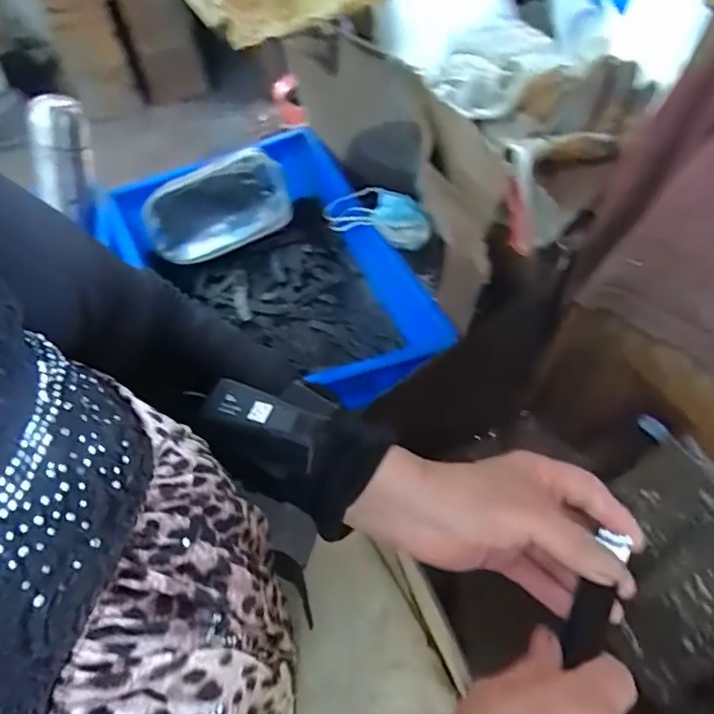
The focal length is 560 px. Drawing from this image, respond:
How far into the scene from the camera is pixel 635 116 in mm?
481

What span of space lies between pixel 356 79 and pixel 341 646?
21.81 inches

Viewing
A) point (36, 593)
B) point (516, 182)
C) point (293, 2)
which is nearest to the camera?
point (36, 593)

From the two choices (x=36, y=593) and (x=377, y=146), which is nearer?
(x=36, y=593)

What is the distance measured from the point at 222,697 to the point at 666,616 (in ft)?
1.279

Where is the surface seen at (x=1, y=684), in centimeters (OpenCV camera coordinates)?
(-9.8, 9.0, 15.6)

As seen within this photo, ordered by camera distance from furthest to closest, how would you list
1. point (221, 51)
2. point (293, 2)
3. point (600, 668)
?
point (221, 51), point (293, 2), point (600, 668)

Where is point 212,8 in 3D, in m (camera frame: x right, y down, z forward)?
(-0.110, -0.267, 0.432)

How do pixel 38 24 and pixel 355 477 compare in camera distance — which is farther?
pixel 38 24

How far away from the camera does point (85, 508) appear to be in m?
0.194

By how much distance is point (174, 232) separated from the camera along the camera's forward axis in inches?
30.40

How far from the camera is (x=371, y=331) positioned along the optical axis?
0.724m

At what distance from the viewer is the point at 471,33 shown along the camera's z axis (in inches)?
27.07

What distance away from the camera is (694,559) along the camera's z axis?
0.431 m

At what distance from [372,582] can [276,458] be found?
0.232 metres

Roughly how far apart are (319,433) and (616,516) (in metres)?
0.191

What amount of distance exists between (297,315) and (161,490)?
541 millimetres

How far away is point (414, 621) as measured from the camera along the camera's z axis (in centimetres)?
47.0

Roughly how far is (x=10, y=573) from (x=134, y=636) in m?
0.043

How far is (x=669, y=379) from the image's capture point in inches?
16.71

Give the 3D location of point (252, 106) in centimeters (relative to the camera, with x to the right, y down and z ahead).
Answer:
(-35.1, -84.2, 189.5)

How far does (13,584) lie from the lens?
0.170 m

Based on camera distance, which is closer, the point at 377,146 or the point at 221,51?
the point at 377,146
